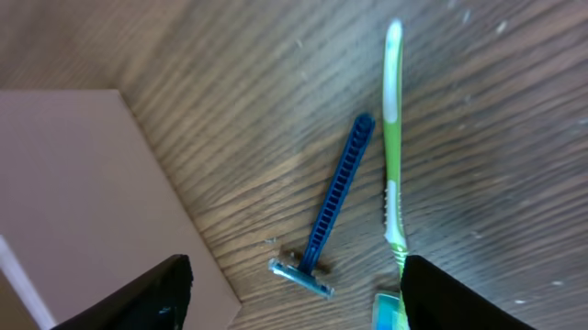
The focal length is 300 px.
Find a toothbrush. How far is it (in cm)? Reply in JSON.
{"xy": [395, 236], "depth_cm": 17.4}
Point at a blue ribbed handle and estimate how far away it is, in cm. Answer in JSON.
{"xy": [358, 140], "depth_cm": 16.7}
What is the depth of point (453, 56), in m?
0.148
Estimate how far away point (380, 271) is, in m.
0.185
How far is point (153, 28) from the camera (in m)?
0.195
